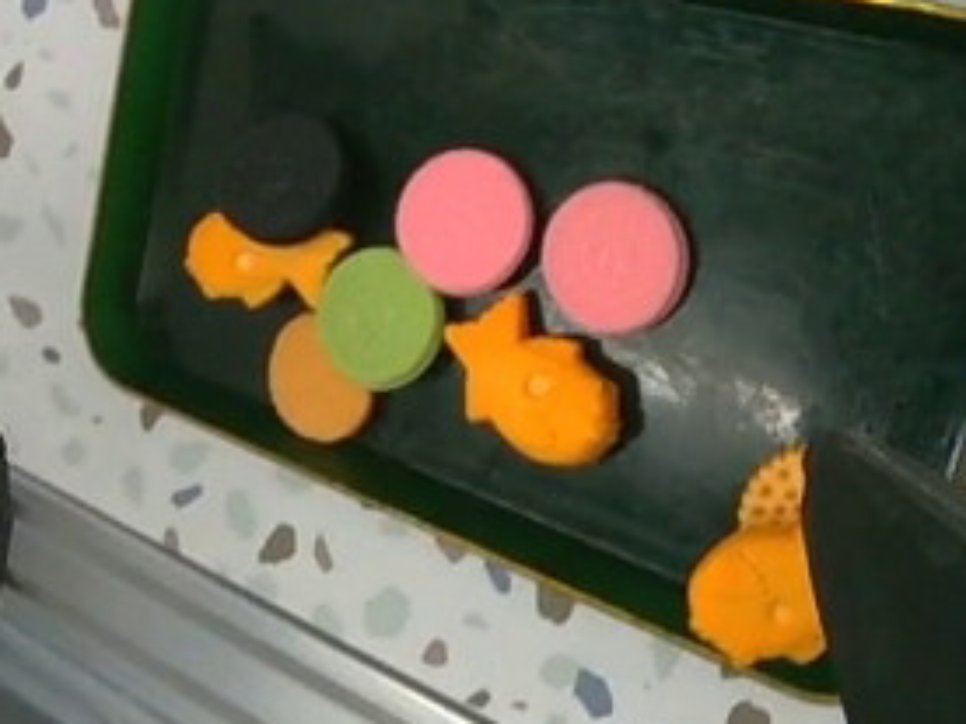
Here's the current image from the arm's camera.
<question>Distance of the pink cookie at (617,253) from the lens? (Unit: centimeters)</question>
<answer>39.8 cm.</answer>
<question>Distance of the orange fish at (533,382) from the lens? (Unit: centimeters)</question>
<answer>40.7 cm.</answer>
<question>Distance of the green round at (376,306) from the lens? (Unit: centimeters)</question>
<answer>44.1 cm.</answer>
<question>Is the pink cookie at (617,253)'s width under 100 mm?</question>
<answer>Yes.</answer>
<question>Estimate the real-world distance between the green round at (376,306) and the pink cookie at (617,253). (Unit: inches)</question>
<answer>3.3 in.</answer>
